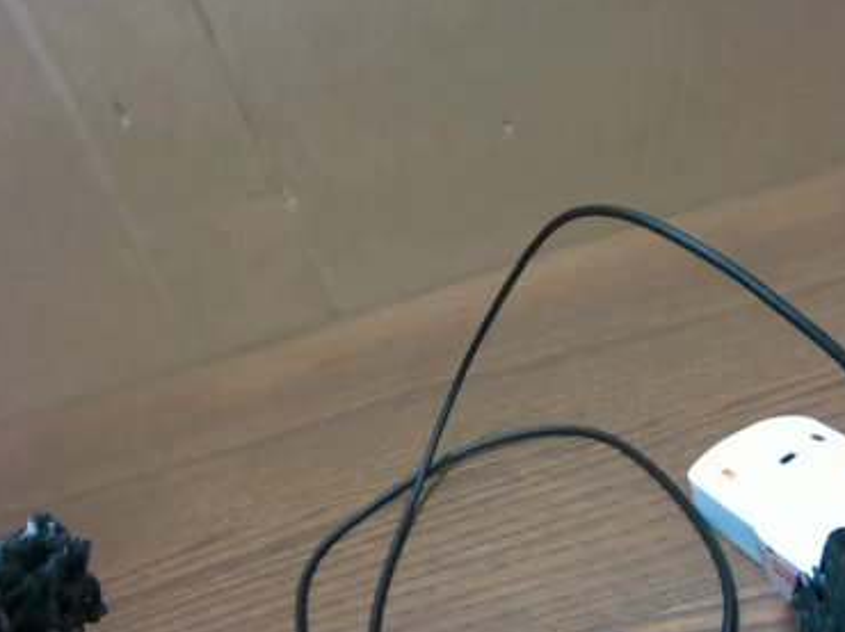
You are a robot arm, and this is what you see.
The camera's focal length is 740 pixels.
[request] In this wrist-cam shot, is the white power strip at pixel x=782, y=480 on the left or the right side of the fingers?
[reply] right
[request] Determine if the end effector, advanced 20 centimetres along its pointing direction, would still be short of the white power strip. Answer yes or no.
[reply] no
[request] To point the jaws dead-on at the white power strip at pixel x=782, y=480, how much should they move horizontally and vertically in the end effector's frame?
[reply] 12.7 centimetres right, 11.8 centimetres down
